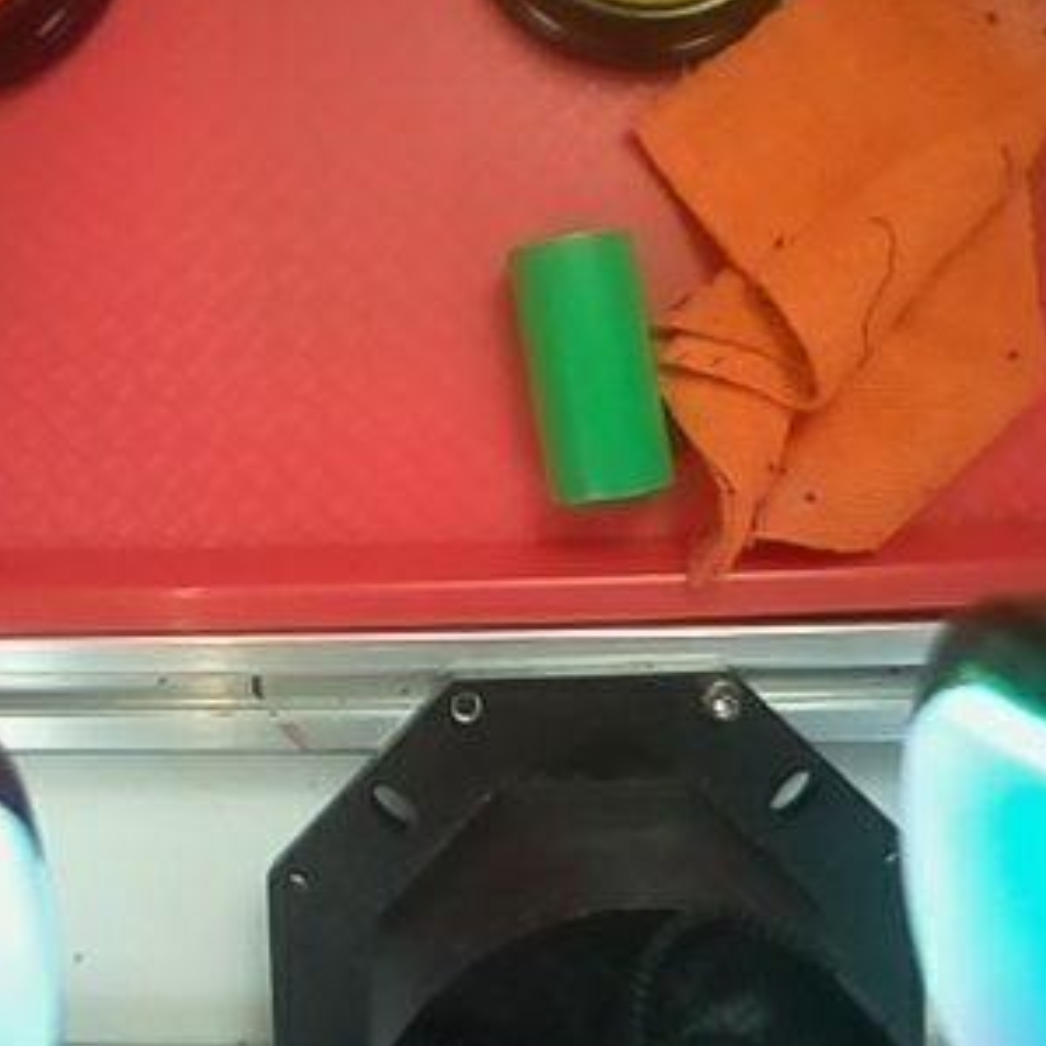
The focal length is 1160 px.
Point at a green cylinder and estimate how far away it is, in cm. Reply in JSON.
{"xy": [582, 306], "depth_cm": 25.2}
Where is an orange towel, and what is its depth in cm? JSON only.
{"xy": [851, 148], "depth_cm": 26.0}
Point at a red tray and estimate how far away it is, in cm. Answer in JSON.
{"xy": [131, 341], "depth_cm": 27.9}
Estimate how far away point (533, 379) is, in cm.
25.8
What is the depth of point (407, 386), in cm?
28.0
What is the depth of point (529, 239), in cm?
28.0
